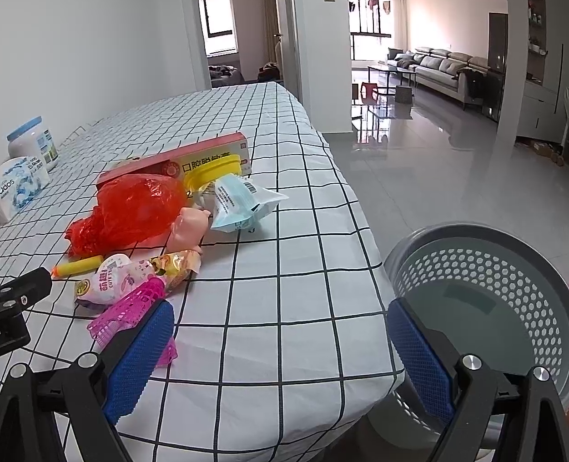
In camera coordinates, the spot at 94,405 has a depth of 0.046 m.
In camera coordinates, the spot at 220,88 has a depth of 1.041 m.
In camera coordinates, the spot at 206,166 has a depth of 0.293 m.
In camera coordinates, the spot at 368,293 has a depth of 0.211 m.
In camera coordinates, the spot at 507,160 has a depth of 2.071 m.
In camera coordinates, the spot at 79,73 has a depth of 0.831 m.
